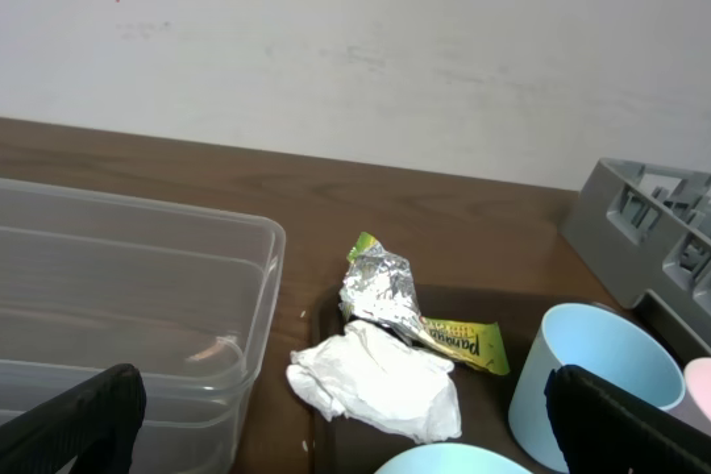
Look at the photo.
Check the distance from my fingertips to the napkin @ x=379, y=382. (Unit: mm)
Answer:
About 192 millimeters.
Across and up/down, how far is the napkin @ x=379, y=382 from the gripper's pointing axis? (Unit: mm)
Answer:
Right: 20 millimeters / down: 134 millimeters.
